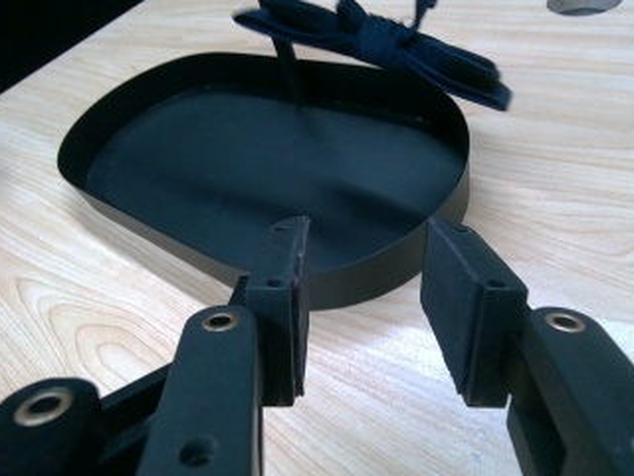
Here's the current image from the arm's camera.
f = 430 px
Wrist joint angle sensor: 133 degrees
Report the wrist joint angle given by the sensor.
The wrist joint angle is 133 degrees.
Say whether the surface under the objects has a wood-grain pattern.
Yes, it does.
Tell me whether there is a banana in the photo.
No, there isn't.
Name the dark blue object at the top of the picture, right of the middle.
A bow
How much distance separates the camera from the spot at pixel (64, 161)? Tell me briefly.
The camera is 30.8 cm from the spot at pixel (64, 161).
What's the z-distance of the point @ (389, 44) from the camera? Tell me briefly.
It's roughly 17.3 cm from the lens.
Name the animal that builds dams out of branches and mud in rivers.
The beaver
Which has more distance from the camera: the spot at pixel (153, 340) or the spot at pixel (627, 36)? Tell me briefly.
Farther: the spot at pixel (627, 36)
